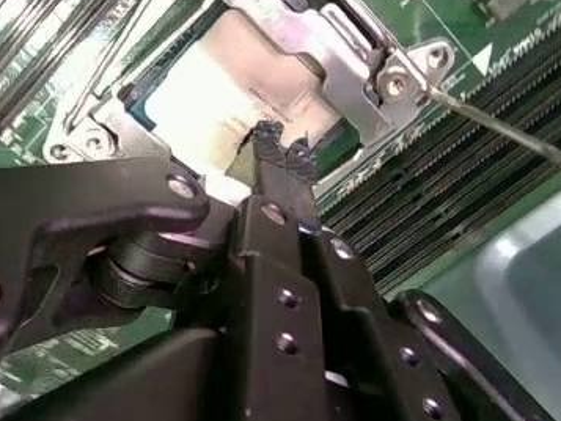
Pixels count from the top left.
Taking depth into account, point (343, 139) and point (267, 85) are 2.9 centimeters apart.
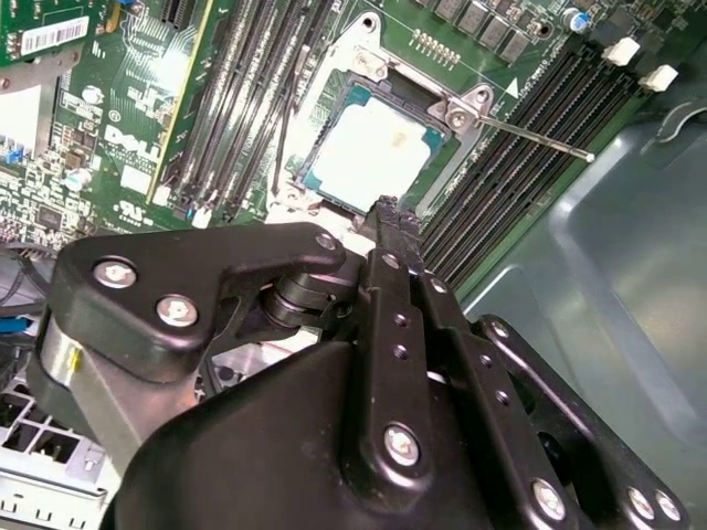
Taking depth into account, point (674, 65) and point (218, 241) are 19.6 centimeters apart.
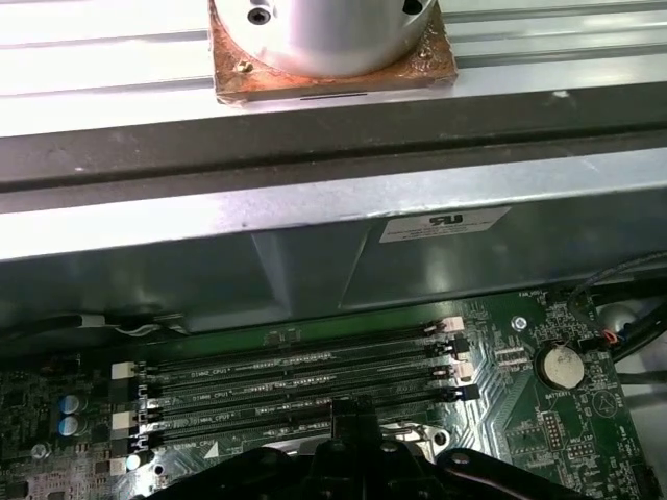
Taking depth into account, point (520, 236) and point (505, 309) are 10.1 centimeters apart.
